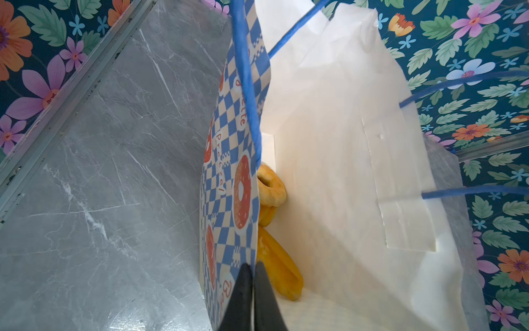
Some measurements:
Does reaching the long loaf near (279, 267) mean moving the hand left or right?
right
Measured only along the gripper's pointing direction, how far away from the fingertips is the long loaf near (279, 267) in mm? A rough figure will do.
103
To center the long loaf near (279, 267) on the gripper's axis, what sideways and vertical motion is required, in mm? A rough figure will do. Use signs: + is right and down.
[34, 138]
